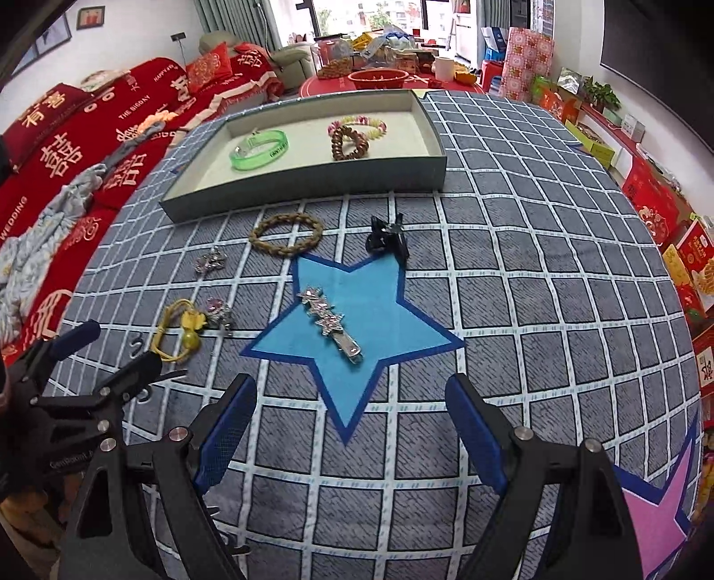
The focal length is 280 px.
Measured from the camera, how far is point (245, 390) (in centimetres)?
9.9

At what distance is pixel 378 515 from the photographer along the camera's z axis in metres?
0.109

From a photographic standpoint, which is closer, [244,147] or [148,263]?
[148,263]

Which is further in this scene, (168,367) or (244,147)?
(244,147)

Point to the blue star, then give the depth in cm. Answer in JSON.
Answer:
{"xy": [383, 307], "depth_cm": 16.8}

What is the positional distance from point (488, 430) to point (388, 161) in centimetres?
19.5

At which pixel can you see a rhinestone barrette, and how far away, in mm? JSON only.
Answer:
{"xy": [330, 323], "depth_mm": 160}

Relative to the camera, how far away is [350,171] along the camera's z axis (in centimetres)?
20.5

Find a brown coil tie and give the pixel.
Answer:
(350, 142)

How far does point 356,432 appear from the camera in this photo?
0.438 feet

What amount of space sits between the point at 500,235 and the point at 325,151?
20.1 cm

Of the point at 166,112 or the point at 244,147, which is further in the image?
the point at 166,112

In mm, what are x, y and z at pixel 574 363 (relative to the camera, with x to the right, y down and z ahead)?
(143, 37, 129)

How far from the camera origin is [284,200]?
0.233m

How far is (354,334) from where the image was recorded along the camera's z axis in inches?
6.37

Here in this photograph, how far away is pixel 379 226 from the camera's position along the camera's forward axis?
0.589 ft

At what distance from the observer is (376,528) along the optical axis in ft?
0.343

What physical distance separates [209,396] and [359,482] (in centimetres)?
10.5

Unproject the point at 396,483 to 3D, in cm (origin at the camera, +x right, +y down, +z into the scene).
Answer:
(2.4, 9.1, 11.7)

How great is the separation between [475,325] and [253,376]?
0.453 ft
